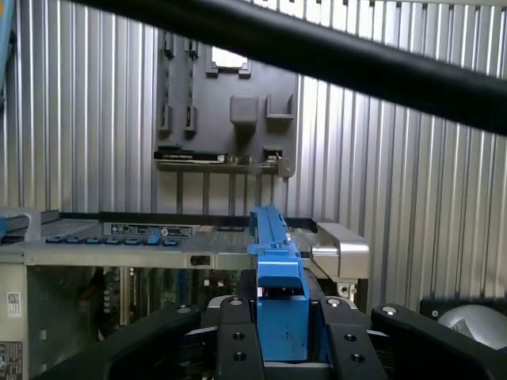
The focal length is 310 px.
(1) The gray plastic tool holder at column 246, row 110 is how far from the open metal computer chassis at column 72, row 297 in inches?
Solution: 12.5 inches.
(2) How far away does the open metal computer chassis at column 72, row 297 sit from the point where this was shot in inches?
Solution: 15.4 inches.
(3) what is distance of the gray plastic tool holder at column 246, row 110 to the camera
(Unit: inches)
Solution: 12.7 inches.
